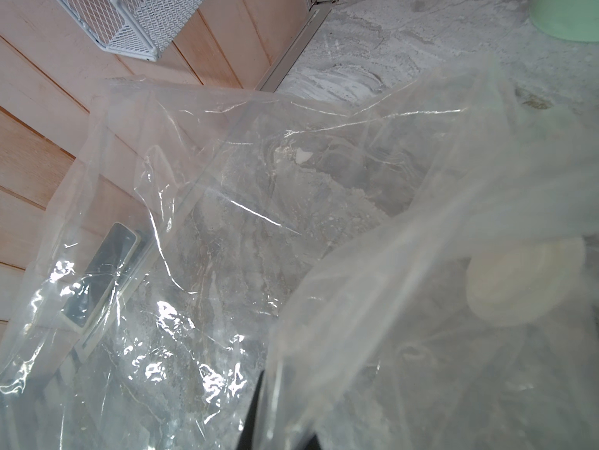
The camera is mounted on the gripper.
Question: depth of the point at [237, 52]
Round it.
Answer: About 38 cm

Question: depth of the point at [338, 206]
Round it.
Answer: About 23 cm

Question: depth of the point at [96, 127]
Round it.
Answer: About 30 cm

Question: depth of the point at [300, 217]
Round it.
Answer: About 24 cm

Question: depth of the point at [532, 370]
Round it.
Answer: About 15 cm

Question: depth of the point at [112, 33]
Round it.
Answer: About 25 cm

